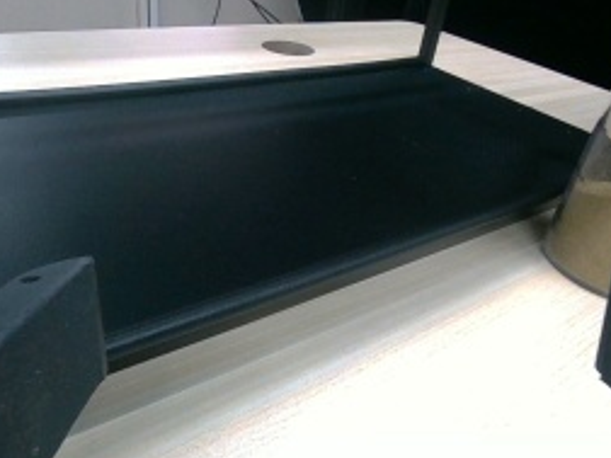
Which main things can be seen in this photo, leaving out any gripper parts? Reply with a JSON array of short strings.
["black rack or tray", "light wood-look tabletop", "clear container with tan contents", "round grey disc or hole cover on the tabletop", "dark cables"]

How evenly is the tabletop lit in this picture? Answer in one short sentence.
It is lit unevenly, with the lower right looking very bright and washed out.

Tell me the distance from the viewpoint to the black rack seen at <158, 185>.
Roughly 18.6 centimetres

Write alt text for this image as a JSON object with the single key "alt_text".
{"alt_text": "A black rack with a flat, empty surface on a pale wood-look table, with a clear container of tan material partly visible at the right edge."}

